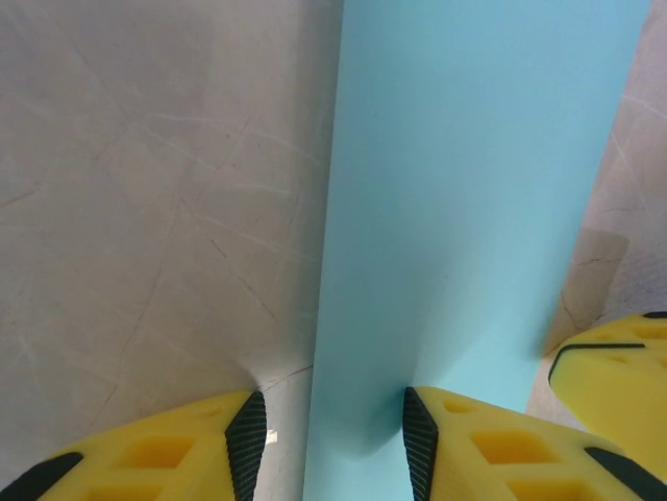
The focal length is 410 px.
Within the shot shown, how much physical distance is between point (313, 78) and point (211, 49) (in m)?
0.018

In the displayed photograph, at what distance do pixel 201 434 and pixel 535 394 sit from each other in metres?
0.124

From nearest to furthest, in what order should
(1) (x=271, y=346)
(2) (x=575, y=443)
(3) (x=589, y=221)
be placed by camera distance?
(2) (x=575, y=443) → (1) (x=271, y=346) → (3) (x=589, y=221)

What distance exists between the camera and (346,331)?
0.305ft

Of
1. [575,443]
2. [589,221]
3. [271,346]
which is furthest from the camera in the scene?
[589,221]

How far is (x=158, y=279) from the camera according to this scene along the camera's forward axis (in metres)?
0.072

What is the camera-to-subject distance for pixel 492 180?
9.7 cm

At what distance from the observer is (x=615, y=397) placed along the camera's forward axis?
0.360 feet

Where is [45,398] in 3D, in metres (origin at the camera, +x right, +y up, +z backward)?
(-0.049, -0.025, -0.070)

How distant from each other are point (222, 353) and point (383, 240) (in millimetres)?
41

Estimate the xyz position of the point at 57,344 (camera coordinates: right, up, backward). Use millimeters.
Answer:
(-45, -16, -68)

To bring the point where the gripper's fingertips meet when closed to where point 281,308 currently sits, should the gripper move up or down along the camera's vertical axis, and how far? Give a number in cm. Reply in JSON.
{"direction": "up", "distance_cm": 2.3}

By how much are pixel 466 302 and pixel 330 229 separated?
0.154 ft

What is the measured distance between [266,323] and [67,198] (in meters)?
0.042

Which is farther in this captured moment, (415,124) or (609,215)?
(609,215)

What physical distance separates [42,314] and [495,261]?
10.0cm

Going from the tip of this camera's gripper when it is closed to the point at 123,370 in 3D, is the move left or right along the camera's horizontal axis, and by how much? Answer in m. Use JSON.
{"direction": "left", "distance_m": 0.038}

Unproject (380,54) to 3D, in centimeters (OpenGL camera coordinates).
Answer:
(1.0, 3.6, -7.4)

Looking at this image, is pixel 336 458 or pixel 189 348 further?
pixel 336 458

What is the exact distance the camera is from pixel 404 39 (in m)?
0.075

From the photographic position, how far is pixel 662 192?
0.135 m

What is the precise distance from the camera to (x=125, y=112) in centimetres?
6.1

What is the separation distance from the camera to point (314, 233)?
0.082 m

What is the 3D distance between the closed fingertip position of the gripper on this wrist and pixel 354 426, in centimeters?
1.7

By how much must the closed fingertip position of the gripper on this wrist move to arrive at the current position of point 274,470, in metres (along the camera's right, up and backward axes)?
(-0.014, -0.019, -0.008)

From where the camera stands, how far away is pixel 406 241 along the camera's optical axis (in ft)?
0.299
